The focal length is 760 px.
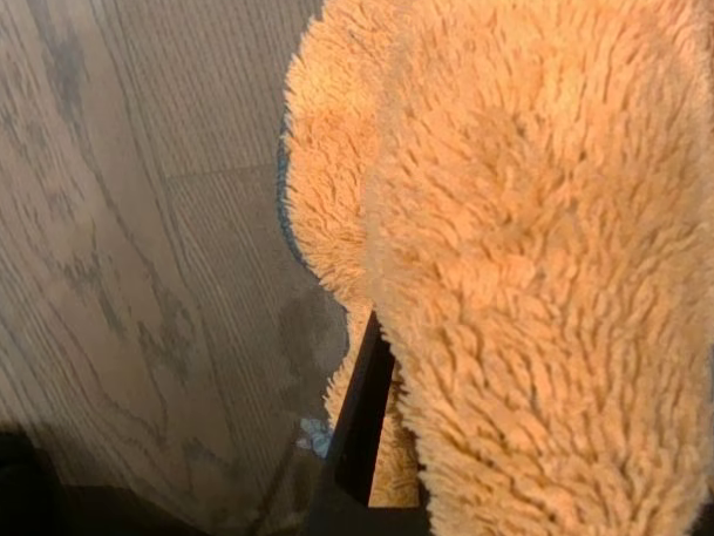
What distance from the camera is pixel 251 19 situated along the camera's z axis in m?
0.439

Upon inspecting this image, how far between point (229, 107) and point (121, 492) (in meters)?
0.306

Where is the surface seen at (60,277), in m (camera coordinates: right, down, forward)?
(-0.192, 0.007, 0.514)

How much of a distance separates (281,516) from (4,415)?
213mm

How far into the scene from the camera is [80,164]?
1.585 ft

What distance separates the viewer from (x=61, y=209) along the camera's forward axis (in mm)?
496

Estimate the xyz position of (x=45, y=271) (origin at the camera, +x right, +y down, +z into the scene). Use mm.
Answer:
(-202, 3, 514)

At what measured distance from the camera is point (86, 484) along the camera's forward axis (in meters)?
0.579

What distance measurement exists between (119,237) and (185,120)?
0.299ft

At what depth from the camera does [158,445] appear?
1.832ft

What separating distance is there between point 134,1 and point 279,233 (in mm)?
155

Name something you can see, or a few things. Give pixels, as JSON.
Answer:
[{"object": "fluffy orange-tan cloth", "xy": [564, 203]}]

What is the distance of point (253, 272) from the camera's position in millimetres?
498

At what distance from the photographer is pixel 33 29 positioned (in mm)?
455

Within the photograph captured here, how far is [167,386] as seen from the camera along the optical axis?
1.765ft
